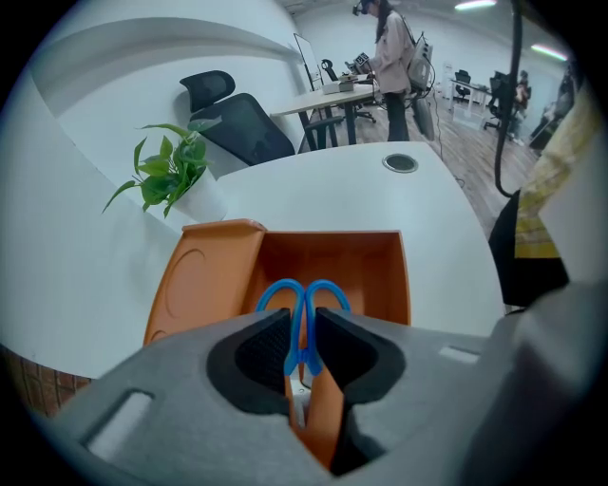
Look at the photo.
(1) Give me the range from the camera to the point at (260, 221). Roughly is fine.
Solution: 24cm
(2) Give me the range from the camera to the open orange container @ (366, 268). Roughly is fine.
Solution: 14cm
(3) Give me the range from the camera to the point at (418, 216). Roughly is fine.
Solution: 16cm
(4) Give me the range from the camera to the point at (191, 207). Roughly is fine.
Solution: 21cm
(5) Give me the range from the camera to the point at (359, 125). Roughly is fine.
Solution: 157cm
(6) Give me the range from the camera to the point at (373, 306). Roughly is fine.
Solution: 13cm
